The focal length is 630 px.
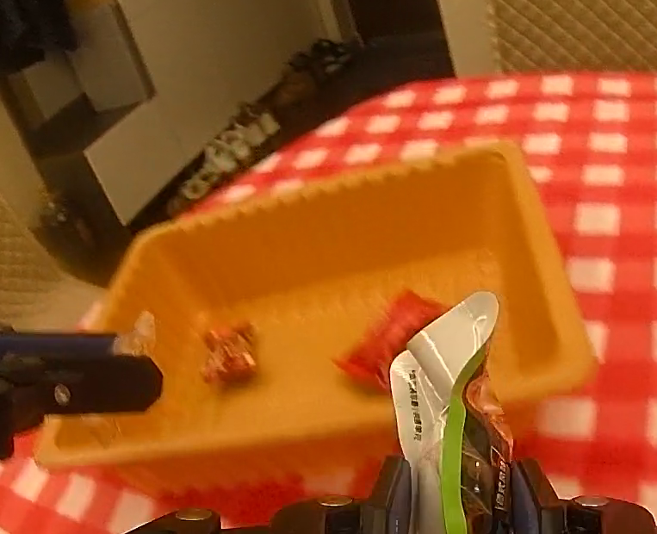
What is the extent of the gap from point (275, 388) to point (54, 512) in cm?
16.8

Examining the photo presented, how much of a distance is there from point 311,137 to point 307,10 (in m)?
2.701

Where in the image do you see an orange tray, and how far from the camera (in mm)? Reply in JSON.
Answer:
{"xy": [307, 204], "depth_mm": 427}

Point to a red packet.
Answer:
[389,339]

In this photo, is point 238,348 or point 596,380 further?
point 238,348

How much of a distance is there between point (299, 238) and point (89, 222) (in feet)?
6.815

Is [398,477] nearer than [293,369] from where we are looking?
Yes

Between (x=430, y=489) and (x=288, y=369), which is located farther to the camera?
(x=288, y=369)

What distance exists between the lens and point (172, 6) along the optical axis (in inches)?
92.06

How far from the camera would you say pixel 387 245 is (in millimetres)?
428

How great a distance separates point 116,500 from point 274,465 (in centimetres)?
11.7

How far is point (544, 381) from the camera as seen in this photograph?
234 millimetres

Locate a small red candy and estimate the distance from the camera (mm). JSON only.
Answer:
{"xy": [228, 356], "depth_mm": 393}

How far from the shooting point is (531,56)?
113.7 cm

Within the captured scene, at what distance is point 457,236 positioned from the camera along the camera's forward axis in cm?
41.7

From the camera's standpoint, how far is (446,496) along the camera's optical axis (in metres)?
0.115

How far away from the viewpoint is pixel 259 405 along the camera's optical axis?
37.3 centimetres

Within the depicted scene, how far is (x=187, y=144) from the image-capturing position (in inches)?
98.29

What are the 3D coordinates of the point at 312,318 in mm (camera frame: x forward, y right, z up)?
(423, -11, -33)

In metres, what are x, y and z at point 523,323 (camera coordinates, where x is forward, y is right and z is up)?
(0.320, 0.100, -0.029)
